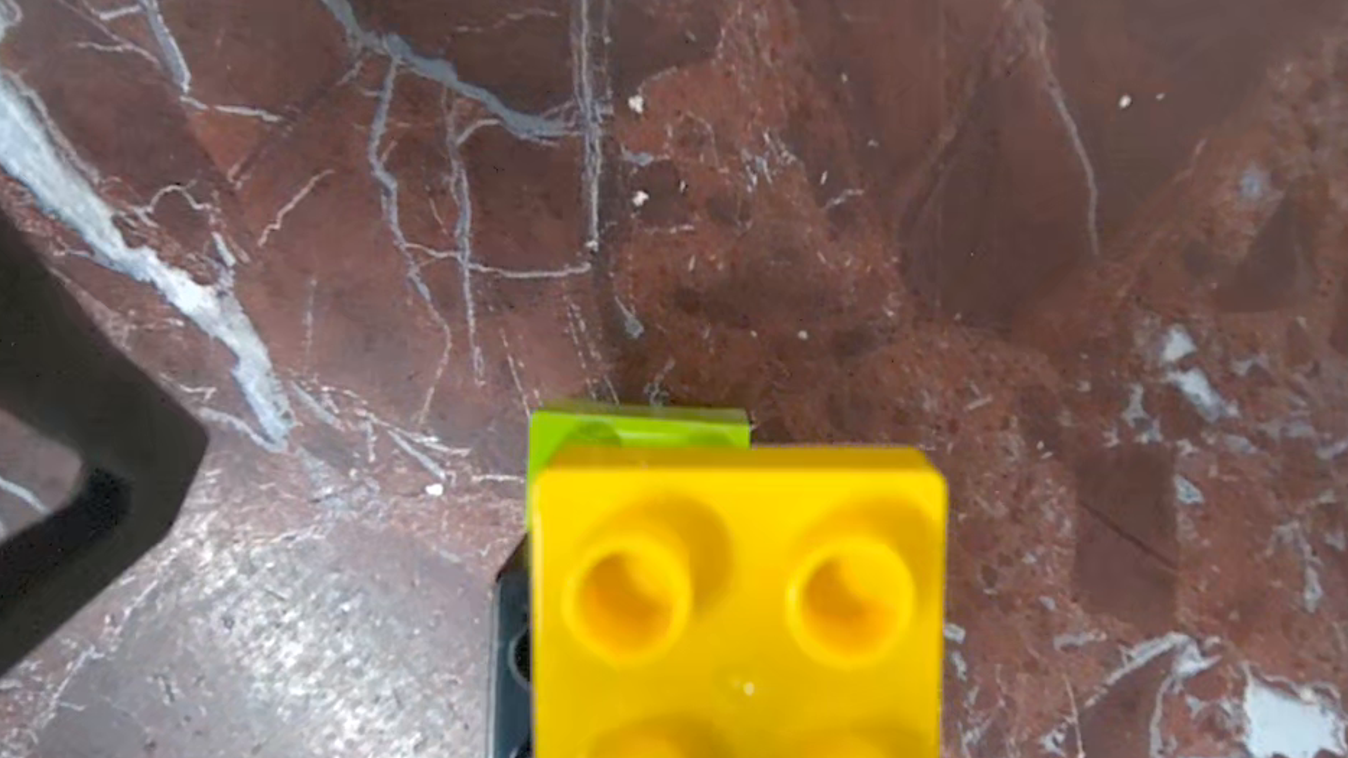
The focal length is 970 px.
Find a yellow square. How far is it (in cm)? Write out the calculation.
Pixel: (733, 661)
Edges: (531, 669), (941, 669)
Span in the image = 941 - 531 = 410 px
Real span ~ 3.2 cm
Depth = focal length * real span / span in the image = 970 * 3.2 / 410 = 7.6 cm
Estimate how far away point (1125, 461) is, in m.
0.180
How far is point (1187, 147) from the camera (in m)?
0.177
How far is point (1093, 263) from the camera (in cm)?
17.8
